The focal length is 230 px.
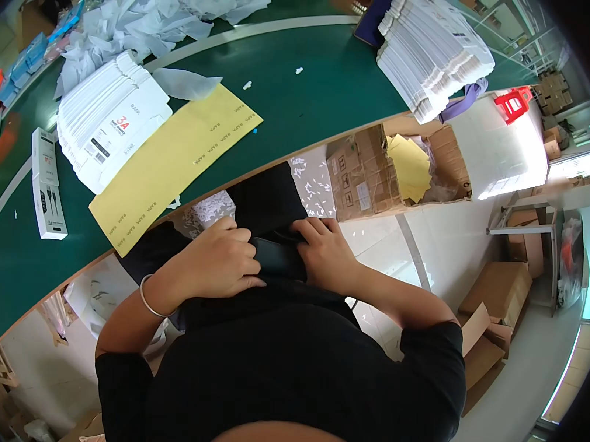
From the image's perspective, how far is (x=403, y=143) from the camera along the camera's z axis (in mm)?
860

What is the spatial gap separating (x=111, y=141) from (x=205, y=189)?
0.187 meters

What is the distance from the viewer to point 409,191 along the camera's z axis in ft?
2.929

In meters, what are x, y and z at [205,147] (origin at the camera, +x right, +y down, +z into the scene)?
(-0.136, -0.115, 0.318)

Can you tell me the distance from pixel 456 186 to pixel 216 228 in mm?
928

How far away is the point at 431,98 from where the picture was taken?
348 mm

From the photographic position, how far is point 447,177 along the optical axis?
0.819 m

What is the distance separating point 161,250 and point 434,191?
1.048 metres

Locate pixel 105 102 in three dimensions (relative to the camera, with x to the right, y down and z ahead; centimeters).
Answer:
(-29.8, -19.7, 22.8)

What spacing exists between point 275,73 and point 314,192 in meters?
0.795

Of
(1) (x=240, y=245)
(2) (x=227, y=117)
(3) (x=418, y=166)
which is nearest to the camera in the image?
(1) (x=240, y=245)

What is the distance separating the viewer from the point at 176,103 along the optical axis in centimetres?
30.7

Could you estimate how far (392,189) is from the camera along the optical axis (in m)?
0.658

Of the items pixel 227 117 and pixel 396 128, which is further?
pixel 396 128

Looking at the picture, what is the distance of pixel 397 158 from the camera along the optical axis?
895 mm

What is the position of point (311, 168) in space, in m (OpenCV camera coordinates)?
(0.087, -0.268, 1.142)

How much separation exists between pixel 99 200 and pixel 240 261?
10.63 inches

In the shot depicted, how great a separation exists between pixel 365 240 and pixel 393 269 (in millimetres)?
250

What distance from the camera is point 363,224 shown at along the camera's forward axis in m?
1.160

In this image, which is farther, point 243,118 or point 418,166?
point 418,166

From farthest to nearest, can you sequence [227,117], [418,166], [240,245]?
[418,166]
[227,117]
[240,245]

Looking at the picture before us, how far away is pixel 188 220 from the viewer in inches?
39.09

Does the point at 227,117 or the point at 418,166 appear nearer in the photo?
the point at 227,117
